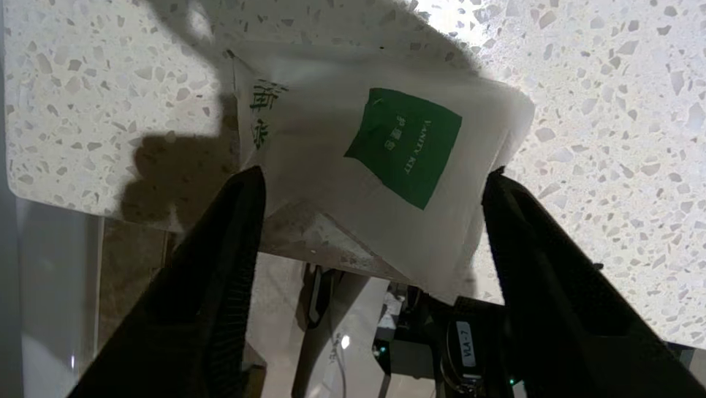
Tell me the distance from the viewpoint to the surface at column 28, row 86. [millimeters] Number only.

152

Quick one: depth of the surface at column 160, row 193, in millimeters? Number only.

166

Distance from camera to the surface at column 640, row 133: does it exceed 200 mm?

No.

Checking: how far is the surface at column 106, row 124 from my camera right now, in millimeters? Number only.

157

